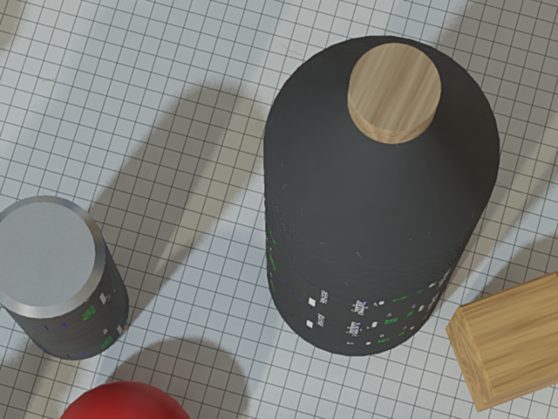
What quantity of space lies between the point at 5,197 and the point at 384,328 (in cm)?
21.6

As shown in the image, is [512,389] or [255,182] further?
[255,182]

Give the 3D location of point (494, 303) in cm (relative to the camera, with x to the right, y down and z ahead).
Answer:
(9.8, 4.3, 82.2)

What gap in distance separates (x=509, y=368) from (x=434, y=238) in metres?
0.180

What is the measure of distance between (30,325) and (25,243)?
43 millimetres

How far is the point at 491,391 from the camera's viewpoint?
81.4 centimetres

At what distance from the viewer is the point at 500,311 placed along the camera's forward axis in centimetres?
82.1

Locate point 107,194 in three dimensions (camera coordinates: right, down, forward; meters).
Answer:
(-0.086, -0.008, 0.903)

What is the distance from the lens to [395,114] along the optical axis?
589mm

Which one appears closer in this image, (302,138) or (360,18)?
(302,138)

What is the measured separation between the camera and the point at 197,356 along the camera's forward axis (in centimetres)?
88.5

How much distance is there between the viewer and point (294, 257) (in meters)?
0.715

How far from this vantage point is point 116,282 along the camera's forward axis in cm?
81.5

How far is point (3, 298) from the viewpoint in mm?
757

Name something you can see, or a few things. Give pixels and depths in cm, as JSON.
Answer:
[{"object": "block", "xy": [508, 341], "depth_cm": 81.8}, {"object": "bottle", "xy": [372, 189], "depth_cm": 62.8}]

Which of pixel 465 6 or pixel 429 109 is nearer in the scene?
pixel 429 109

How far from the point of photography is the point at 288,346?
886mm

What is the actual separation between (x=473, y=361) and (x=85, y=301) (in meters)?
0.189
